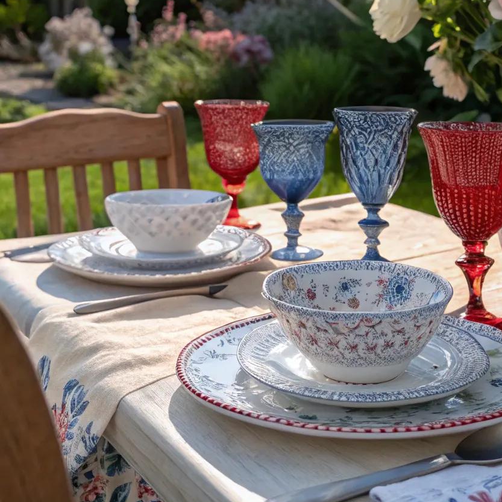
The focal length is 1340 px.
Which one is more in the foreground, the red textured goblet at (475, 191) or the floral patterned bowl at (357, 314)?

The floral patterned bowl.

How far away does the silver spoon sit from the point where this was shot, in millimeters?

934 mm.

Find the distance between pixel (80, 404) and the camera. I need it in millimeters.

1078 mm.

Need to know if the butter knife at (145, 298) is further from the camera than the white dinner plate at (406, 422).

Yes.

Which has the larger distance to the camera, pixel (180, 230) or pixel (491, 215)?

Pixel (180, 230).

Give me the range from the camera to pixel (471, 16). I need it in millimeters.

1434 mm.

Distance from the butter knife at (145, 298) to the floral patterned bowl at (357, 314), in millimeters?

357 mm.

